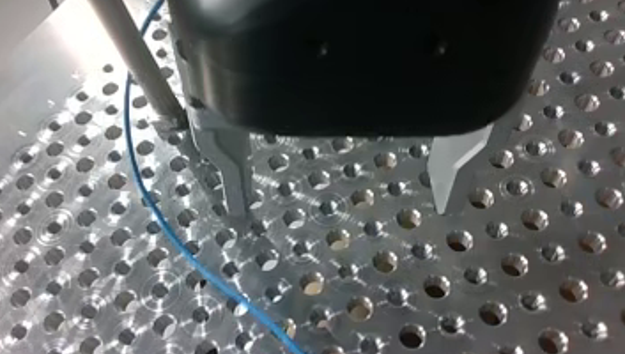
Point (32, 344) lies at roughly 202 mm from the camera.
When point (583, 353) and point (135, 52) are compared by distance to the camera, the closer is point (583, 353).
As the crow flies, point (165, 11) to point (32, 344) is 177 mm.
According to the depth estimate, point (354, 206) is 212 mm from the camera.
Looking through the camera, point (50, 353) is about 199 mm away.
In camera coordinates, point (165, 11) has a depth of 289 mm.
